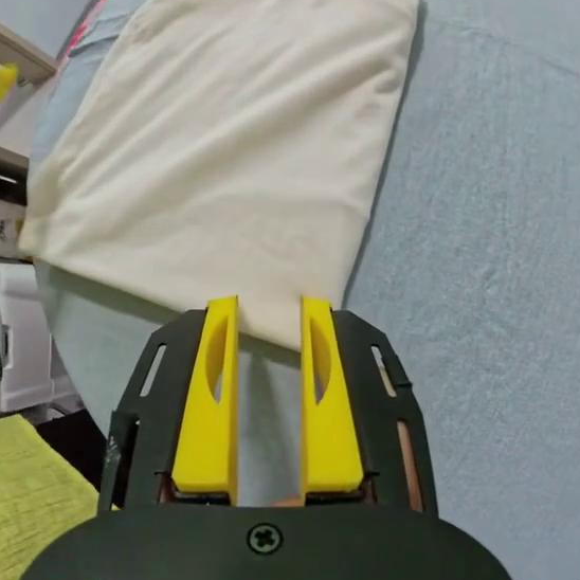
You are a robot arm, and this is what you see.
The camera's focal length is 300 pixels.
In camera coordinates, the spot at (x=446, y=366) has a depth of 23 cm.
In camera coordinates, the spot at (x=481, y=126) has a depth of 23 cm.
The spot at (x=137, y=142) is more remote from the camera than the spot at (x=414, y=205) by 4 cm.
From the spot at (x=286, y=447) to the spot at (x=431, y=79) it is 39 cm.
The spot at (x=431, y=79) lies at roughly 24 cm from the camera.
